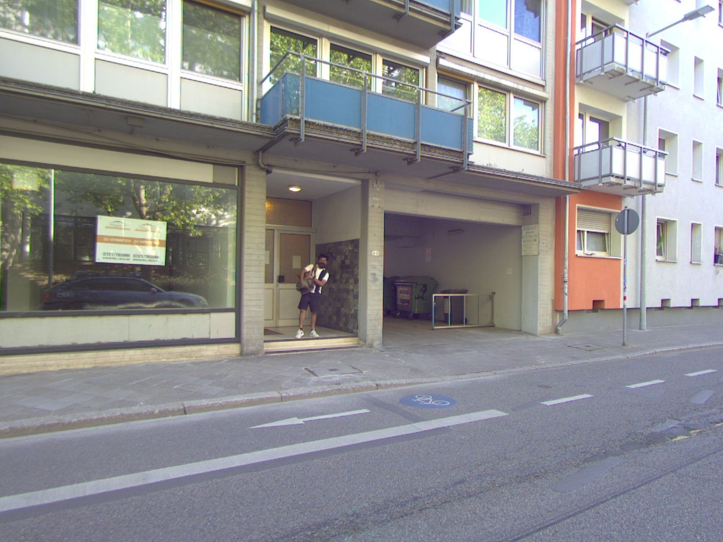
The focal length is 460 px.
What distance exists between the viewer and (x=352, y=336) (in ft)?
31.7

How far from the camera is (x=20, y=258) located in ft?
35.4

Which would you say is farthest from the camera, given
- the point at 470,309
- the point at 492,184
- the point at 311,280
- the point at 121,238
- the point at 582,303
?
the point at 470,309

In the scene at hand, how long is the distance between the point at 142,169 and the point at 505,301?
9883 millimetres

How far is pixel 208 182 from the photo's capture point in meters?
7.98

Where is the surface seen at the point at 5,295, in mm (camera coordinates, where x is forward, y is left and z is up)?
(10676, 8267, -555)

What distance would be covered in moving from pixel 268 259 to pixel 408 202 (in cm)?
356

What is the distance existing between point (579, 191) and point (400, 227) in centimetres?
584

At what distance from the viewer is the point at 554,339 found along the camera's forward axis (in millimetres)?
11050

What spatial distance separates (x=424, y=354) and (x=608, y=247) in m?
8.37

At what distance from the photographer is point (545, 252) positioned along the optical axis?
1238cm

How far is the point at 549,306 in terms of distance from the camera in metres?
12.5

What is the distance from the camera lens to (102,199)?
12698mm

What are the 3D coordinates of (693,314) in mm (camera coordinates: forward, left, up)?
(16456, -11847, -1513)

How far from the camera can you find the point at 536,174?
10.7 metres

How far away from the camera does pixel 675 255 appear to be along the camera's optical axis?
15.4 meters

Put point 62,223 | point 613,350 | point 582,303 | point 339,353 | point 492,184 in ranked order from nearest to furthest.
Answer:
point 339,353 < point 613,350 < point 492,184 < point 582,303 < point 62,223

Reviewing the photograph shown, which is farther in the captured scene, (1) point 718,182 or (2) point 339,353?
(1) point 718,182

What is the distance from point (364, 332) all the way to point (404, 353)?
3.30ft

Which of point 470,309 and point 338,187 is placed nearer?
point 338,187

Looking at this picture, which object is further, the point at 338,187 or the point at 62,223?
the point at 62,223

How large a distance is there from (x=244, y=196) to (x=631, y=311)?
12478 mm

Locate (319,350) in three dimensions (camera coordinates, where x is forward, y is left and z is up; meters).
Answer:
(8.74, 0.80, -1.45)
